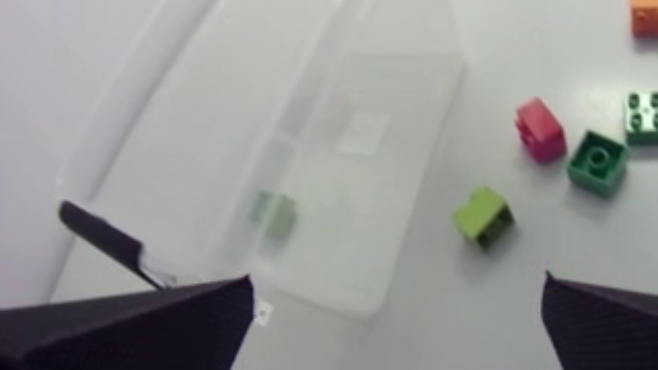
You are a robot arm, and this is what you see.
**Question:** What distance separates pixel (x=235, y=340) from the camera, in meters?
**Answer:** approximately 0.099 meters

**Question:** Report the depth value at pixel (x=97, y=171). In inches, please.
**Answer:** approximately 11.4 inches

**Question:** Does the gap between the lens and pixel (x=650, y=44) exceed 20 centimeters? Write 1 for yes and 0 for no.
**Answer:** 1

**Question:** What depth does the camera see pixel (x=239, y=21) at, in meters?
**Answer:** approximately 0.359 meters

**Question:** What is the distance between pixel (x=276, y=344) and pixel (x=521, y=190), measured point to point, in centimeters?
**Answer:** approximately 21.5 centimeters

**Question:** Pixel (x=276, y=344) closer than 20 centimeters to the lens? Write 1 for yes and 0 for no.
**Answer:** 0

